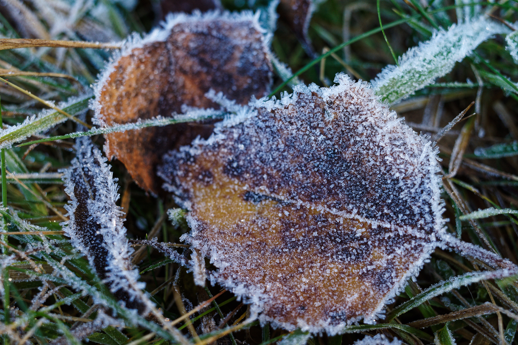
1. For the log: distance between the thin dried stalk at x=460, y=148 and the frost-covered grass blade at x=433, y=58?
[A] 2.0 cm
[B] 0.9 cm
[A] 2.0 cm
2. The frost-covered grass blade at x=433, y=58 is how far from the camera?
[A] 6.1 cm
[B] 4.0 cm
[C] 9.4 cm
[A] 6.1 cm
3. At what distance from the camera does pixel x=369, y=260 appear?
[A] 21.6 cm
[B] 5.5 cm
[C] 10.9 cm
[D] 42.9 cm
[B] 5.5 cm
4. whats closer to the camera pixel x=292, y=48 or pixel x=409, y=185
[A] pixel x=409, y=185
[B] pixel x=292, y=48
[A] pixel x=409, y=185
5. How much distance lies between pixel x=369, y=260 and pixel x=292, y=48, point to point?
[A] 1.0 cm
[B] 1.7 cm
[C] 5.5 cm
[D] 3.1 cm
[C] 5.5 cm
